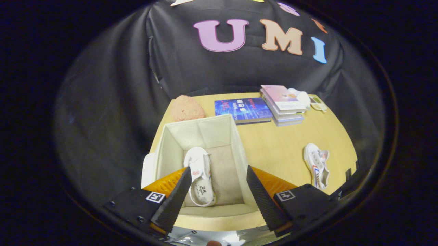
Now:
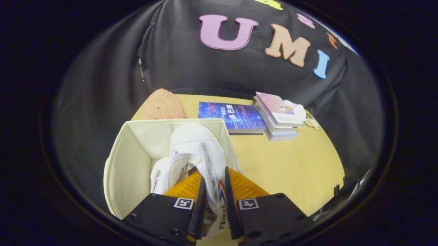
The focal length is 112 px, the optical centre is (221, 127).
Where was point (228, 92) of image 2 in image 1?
[239, 88]
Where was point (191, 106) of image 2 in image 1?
[208, 105]
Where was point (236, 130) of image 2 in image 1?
[246, 120]
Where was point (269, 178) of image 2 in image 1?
[278, 158]
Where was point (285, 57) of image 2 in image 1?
[282, 49]
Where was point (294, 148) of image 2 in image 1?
[301, 132]
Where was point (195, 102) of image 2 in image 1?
[211, 101]
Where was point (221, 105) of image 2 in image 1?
[233, 101]
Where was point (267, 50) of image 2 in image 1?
[263, 45]
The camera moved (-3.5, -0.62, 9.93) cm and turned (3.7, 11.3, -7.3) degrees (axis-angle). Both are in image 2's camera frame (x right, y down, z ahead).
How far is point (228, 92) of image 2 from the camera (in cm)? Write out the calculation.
Match in image 1: (239, 88)
Lens distortion: too large to triangulate
Depth ≈ 72.4 cm
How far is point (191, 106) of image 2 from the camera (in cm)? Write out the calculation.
Match in image 1: (208, 105)
Lens distortion: small
Corrected for the turn = (208, 105) rotated by (-3.7, -11.3, 7.3) degrees = (188, 109)
Shift in x = 188 - 191 = -3 px, too small to triangulate
Depth ≈ 50.2 cm
